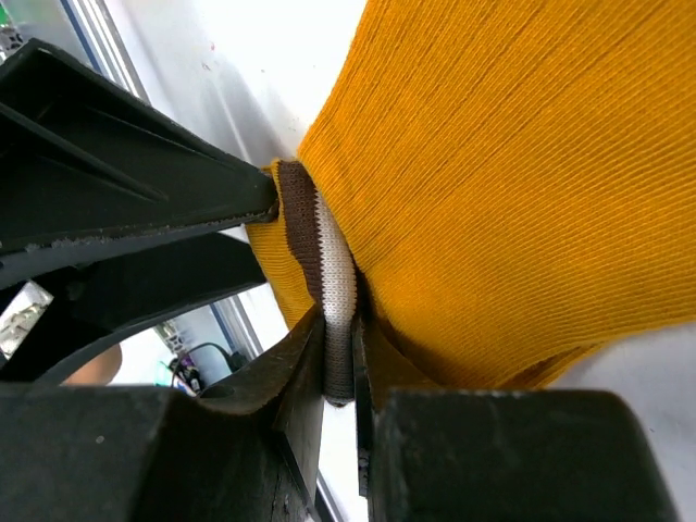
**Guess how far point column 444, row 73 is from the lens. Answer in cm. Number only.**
8.4

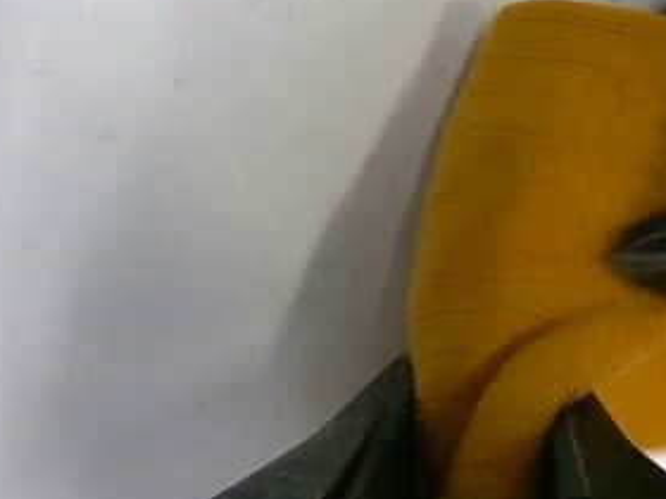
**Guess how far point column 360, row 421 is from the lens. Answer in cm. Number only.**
11.4

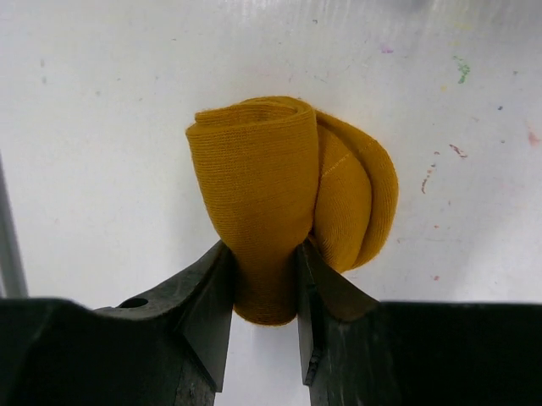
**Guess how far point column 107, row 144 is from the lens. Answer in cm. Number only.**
16.2

